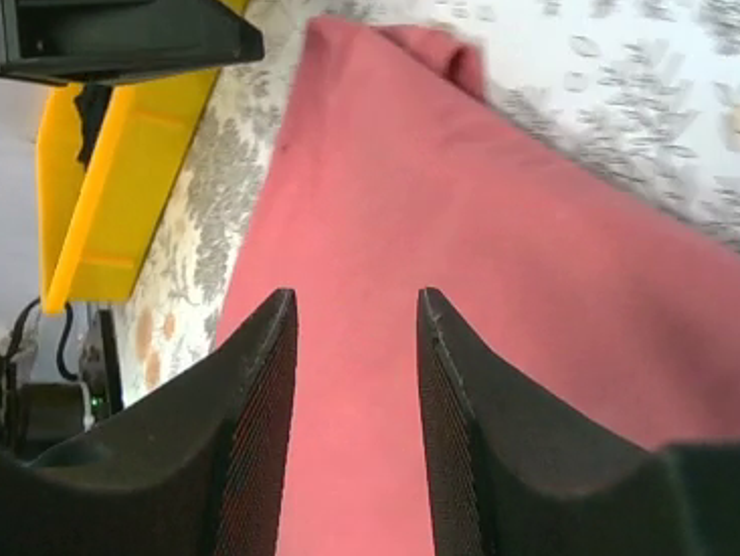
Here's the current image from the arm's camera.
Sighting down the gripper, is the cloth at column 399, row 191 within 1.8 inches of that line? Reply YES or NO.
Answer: NO
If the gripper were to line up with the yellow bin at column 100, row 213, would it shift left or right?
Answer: left
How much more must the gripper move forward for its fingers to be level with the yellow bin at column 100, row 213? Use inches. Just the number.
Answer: 10.5
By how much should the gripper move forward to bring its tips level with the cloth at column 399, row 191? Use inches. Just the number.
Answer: 4.1
